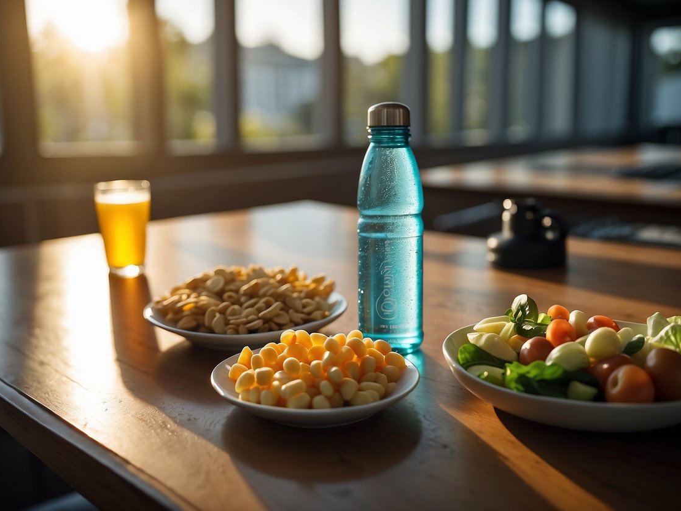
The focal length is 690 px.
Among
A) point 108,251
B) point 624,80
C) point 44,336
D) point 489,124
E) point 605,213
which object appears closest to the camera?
point 44,336

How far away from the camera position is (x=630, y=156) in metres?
4.57

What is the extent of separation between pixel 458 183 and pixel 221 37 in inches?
125

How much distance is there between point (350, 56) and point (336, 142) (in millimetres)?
902

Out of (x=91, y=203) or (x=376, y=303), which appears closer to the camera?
(x=376, y=303)

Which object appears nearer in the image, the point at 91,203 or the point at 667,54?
the point at 91,203

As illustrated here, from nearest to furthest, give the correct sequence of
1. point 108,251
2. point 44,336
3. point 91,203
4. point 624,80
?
point 44,336
point 108,251
point 91,203
point 624,80

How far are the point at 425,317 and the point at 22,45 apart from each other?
3749mm

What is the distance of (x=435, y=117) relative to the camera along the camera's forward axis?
7993 millimetres

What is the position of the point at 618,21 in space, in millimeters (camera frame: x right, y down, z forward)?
(5153, -4339, 12833)

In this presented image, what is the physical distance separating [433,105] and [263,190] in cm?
479

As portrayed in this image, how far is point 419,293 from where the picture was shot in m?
0.80

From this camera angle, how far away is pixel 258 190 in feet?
11.7

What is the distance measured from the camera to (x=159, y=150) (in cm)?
490

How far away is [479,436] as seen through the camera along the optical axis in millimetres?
630

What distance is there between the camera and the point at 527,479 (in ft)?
1.82

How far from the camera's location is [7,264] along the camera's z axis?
146 cm

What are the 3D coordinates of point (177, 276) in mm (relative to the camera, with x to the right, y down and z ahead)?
(-308, 39, 1292)

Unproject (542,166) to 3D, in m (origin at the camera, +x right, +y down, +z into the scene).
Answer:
(1.12, -0.49, 3.82)

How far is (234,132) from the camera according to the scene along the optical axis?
5.48 m

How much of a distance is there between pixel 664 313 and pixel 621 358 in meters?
0.49

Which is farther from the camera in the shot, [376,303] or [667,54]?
[667,54]

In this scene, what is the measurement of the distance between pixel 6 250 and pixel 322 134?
509cm
